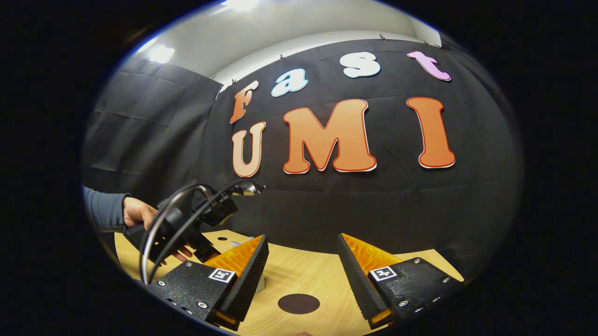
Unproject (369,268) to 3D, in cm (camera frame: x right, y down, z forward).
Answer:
(4.7, 7.5, 7.5)

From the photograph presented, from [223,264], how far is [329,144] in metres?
0.520

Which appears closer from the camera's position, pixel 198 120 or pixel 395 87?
pixel 395 87

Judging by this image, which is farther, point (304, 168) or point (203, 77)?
point (203, 77)

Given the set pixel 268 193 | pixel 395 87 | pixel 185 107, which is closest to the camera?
pixel 395 87

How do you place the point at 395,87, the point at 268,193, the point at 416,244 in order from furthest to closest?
the point at 268,193
the point at 395,87
the point at 416,244

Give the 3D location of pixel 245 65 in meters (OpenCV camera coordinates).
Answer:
(-0.583, -1.295, 1.121)

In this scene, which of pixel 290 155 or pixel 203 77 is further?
pixel 203 77

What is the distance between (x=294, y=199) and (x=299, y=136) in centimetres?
29.2

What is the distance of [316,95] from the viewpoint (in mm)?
582

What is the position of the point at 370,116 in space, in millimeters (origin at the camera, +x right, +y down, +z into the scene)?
(249, -223, 459)

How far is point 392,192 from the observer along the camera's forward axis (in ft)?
1.377

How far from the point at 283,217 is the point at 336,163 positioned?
0.350 metres

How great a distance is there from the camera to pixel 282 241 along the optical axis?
0.625m

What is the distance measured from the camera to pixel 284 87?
69.0 centimetres

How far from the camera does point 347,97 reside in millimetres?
510

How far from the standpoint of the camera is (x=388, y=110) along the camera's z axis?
0.425 meters

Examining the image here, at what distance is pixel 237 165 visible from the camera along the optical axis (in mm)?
817

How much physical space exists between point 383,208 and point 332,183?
0.209 m

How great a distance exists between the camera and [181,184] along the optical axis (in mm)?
896

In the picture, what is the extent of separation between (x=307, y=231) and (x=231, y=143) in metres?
0.742

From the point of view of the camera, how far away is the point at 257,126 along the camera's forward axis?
0.752 metres

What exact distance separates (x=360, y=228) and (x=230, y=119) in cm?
105.5
